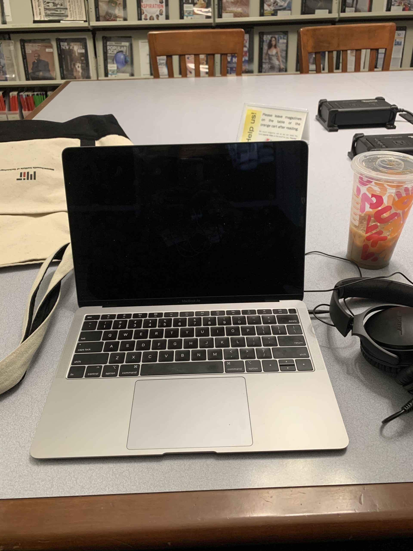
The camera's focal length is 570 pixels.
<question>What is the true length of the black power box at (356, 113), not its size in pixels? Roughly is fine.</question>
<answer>It's about 7 in long.</answer>
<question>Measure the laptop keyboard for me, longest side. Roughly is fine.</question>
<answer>It measures roughly 11 in.</answer>
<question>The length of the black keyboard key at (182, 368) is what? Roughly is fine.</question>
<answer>Probably 4 in.</answer>
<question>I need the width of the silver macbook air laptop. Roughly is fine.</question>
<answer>Close to 11 in.</answer>
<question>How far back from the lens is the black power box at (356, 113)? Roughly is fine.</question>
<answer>Approximately 48 in.</answer>
